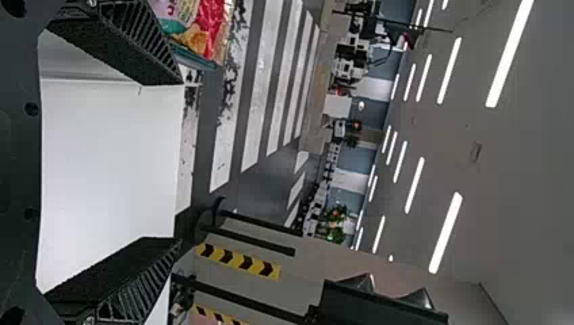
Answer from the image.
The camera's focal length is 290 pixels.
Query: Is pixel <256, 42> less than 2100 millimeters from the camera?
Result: nope
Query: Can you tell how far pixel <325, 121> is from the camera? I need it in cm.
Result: Approximately 977.9 centimeters.
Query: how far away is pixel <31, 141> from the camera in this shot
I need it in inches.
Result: Its depth is about 4.9 inches.
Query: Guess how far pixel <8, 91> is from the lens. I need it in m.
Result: Pixel <8, 91> sits about 0.123 meters away.
